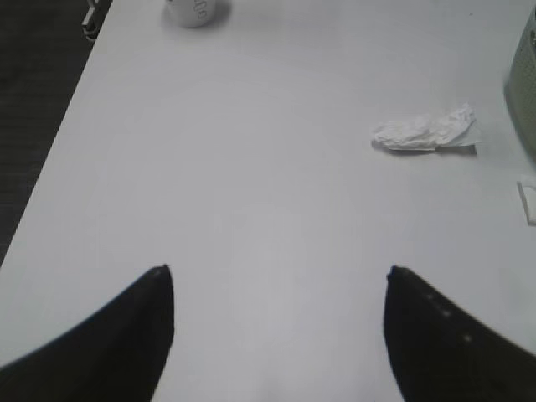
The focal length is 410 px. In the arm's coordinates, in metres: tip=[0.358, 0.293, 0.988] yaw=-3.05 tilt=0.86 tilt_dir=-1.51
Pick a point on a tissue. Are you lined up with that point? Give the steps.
Tissue: pixel (425, 131)
Spot straight below the gripper: (262, 374)
Offset right in the image ≈ 0.156 m
Offset up in the image ≈ 0.221 m
Image right, in the arm's axes = (cos(yaw), sin(yaw)) = (cos(-3.05), sin(-3.05)) = (-0.996, -0.091)
Image up, in the arm's axes = (-sin(yaw), cos(yaw)) = (0.091, -0.996)
Move = offset right × image right + offset up × image up = 0.156 × (-0.996, -0.091) + 0.221 × (0.091, -0.996) = (-0.135, -0.234) m
Target = tip + move = (0.358, 0.293) + (-0.135, -0.234) = (0.223, 0.059) m
Length of the move = √((-0.135)² + (-0.234)²) = 0.270 m
Lined up (within 0.02 m)? 0.270 ≥ 0.02, so no
